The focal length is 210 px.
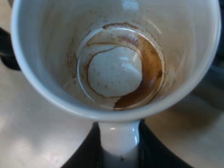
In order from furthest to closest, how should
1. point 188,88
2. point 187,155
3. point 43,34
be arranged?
point 187,155 > point 43,34 > point 188,88

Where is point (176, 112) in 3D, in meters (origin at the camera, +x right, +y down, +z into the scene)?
(0.077, 0.030, 0.269)

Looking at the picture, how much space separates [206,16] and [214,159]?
0.22 metres

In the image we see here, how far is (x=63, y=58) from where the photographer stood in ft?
0.44

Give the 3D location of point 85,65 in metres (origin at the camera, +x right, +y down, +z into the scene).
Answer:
(-0.021, -0.016, 0.154)

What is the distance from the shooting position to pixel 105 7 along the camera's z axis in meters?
0.13

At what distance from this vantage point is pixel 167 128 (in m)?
0.27

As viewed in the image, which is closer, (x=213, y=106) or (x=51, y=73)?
(x=51, y=73)

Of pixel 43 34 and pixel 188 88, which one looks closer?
pixel 188 88

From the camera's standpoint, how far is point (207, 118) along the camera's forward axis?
0.27m

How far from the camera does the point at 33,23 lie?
0.10 m

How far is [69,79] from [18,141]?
178mm

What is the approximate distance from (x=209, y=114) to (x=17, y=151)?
9.58 inches

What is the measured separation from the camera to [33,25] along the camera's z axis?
0.10 m

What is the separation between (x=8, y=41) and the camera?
0.741 ft

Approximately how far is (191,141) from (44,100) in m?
0.19

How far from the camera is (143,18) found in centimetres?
14.0

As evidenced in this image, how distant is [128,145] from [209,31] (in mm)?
59

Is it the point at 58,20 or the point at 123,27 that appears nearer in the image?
the point at 58,20

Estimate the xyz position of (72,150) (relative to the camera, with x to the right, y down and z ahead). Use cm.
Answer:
(-5.4, 7.9, 26.9)

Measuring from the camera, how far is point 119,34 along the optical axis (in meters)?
0.15

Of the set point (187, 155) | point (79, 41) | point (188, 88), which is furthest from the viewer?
point (187, 155)
